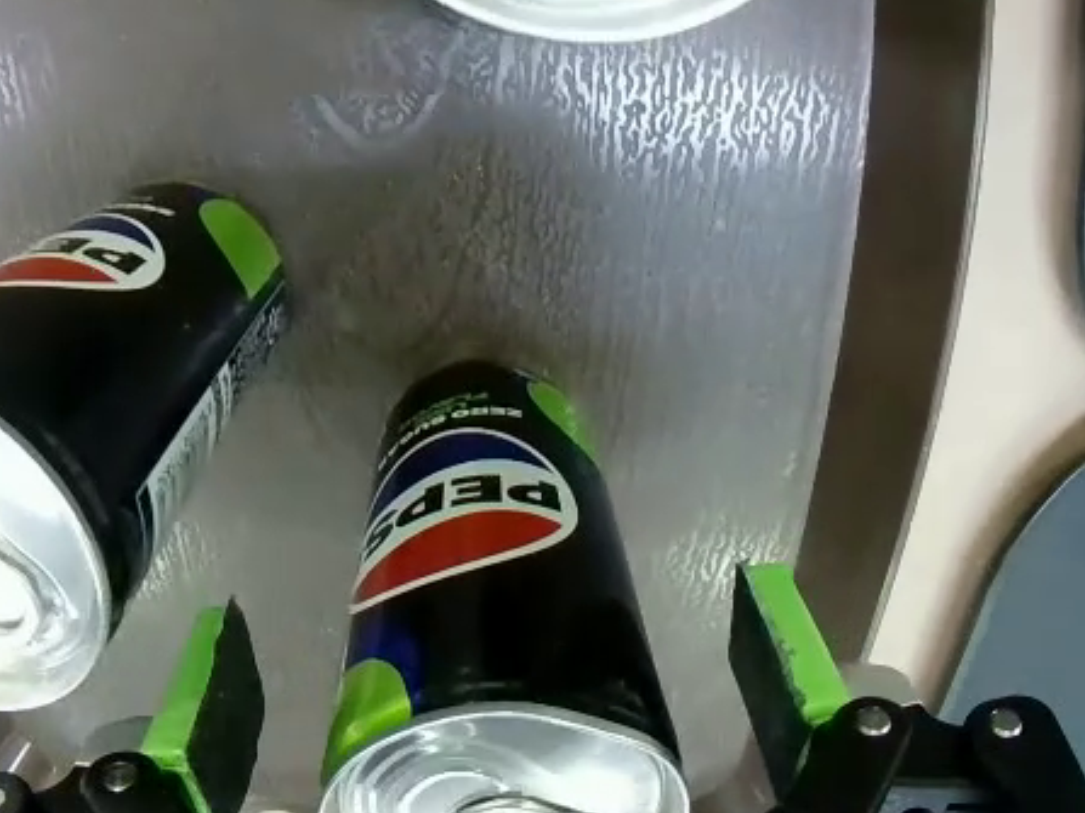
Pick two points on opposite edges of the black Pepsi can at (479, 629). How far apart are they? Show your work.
Real span: about 4.4 cm
Edge pixels: (350, 629), (644, 629)
Span in pixels = 644 - 350 = 294 px
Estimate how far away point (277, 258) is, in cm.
19.6
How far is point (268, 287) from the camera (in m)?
0.181
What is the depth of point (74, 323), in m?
0.115
